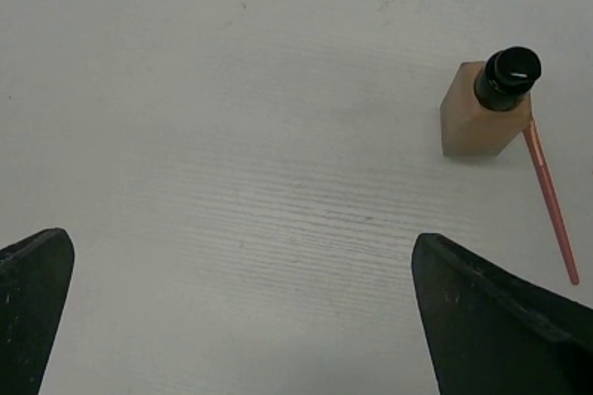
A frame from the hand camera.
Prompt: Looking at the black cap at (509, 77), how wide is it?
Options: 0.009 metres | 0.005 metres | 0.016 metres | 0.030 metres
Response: 0.030 metres

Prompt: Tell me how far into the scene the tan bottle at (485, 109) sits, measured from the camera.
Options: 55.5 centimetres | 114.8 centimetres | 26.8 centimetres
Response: 26.8 centimetres

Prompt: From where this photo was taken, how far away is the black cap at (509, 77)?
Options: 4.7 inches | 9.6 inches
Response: 9.6 inches

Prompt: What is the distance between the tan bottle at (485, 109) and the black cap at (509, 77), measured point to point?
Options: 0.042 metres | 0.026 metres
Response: 0.026 metres

